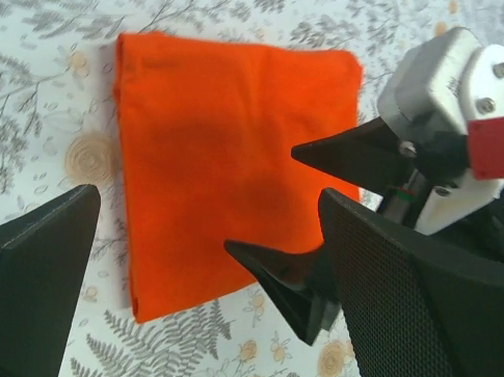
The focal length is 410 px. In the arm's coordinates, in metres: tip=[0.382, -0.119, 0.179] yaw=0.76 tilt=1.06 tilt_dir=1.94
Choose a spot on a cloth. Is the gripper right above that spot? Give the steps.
Cloth: at (213, 114)
Where the gripper would land: (76, 184)
Gap right in the picture ≈ 0.101 m
Gap up in the picture ≈ 0.054 m
Picture right, in the arm's axes = (cos(yaw), sin(yaw)) = (cos(0.76), sin(0.76)) = (0.725, 0.689)
Picture up, in the arm's axes = (-sin(yaw), cos(yaw)) = (-0.689, 0.725)
Move = gap right * picture right + gap up * picture up = 0.101 * (0.725, 0.689) + 0.054 * (-0.689, 0.725) = (0.036, 0.109) m
Goal = tip + move = (0.382, -0.119) + (0.036, 0.109) = (0.418, -0.010) m
Length of the move = sqrt(0.036^2 + 0.109^2) = 0.115 m
Lined up (within 0.02 m)? 0.115 >= 0.02, so no
